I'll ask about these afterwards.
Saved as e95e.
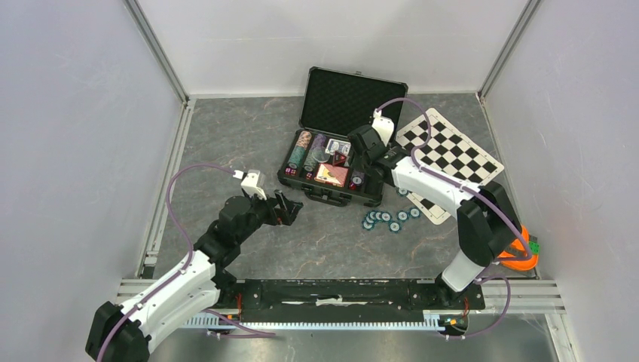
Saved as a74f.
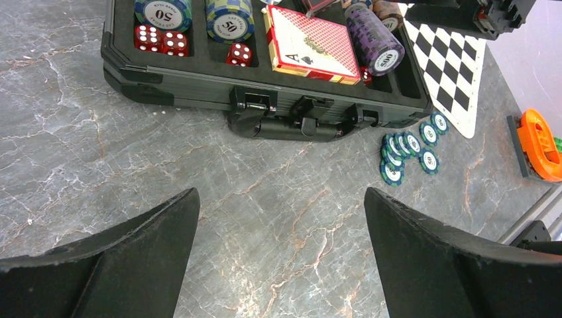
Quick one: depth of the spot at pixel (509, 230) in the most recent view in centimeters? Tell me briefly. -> 45.5 cm or so.
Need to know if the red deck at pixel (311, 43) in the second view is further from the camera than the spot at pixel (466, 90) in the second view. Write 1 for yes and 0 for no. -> 0
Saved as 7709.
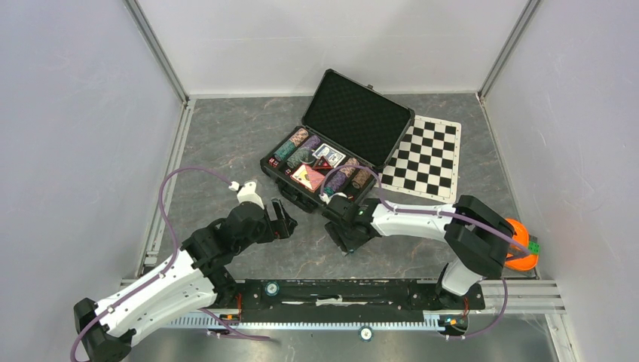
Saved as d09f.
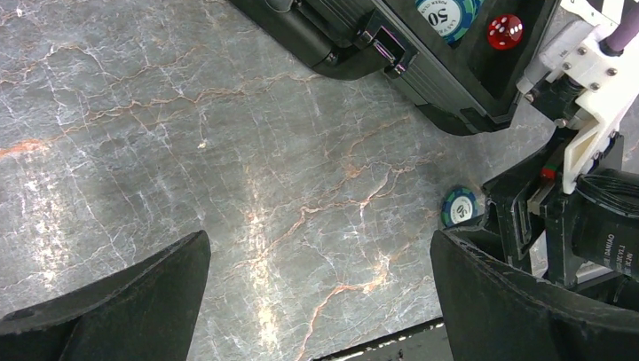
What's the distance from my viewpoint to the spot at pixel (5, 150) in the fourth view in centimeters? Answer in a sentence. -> Its depth is about 19.1 cm.
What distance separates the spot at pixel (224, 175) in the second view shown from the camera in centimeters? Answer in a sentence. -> That's 26.1 cm.
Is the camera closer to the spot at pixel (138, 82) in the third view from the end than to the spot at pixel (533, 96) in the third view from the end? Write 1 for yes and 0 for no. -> 1
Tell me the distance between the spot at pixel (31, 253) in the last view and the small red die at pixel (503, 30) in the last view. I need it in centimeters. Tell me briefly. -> About 32.2 cm, straight-line.
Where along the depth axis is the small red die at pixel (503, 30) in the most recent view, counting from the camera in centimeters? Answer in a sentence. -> Its depth is about 27.0 cm.
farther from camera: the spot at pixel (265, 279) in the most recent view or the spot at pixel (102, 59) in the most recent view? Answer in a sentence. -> My answer is the spot at pixel (265, 279) in the most recent view.
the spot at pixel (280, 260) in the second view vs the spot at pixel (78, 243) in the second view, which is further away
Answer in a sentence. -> The spot at pixel (280, 260) in the second view is further away.
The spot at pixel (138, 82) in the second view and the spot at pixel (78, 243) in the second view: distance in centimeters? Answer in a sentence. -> I'd say 14.7 cm.
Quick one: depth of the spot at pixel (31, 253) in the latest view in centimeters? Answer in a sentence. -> The depth is 19.8 cm.
